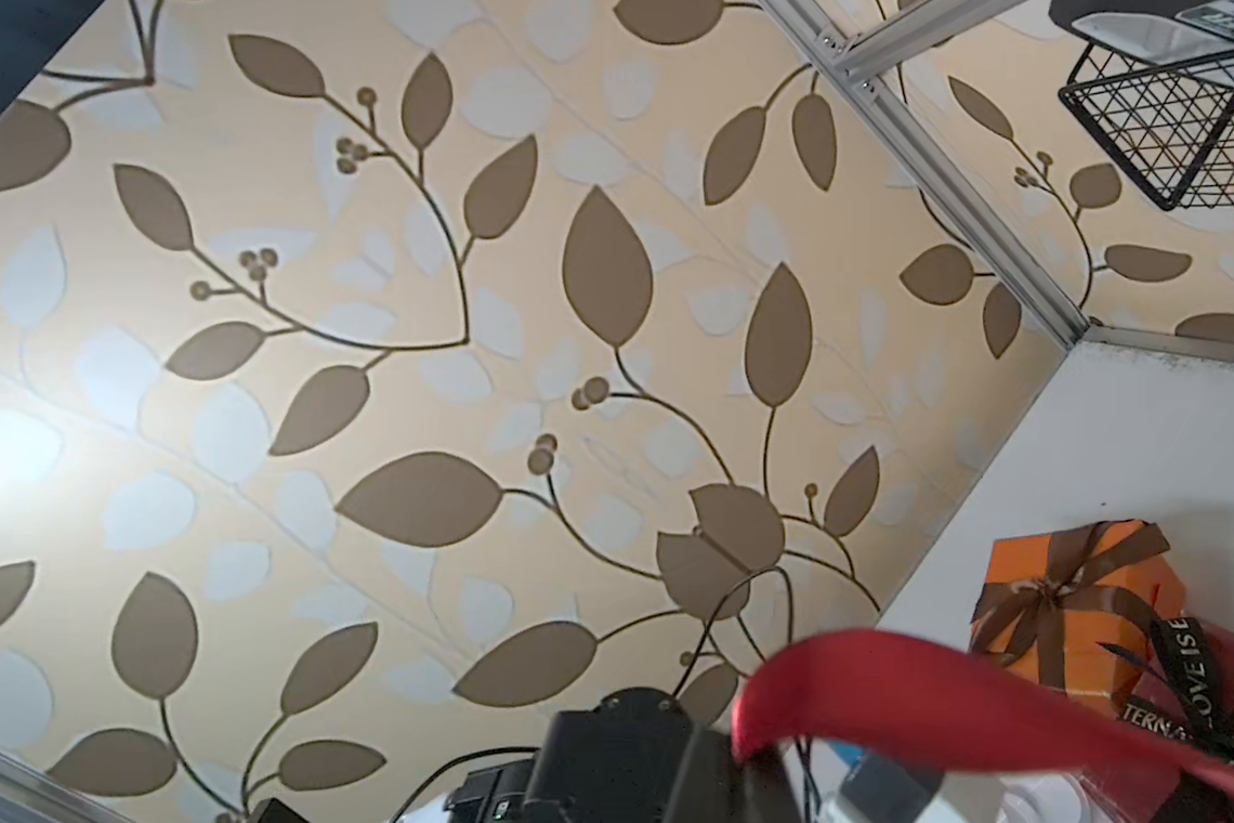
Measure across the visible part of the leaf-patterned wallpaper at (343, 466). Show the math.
Real size ~ 103.4 cm
Edges: (56, 777), (761, 15)
Size in pixels = sqrt((761 - 56)**2 + (777 - 15)**2) = 1038 px
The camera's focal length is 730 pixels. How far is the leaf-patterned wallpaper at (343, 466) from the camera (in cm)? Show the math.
Distance from the camera = focal length * real size / size in pixels = 730 * 103.4 / 1038 = 72.7 cm
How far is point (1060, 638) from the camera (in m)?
0.558
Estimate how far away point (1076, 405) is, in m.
0.810
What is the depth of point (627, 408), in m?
0.827
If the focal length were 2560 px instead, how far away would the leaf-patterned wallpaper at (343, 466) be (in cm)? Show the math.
Distance from the camera = focal length * real size / size in pixels = 2560 * 103.4 / 1038 = 255.0 cm
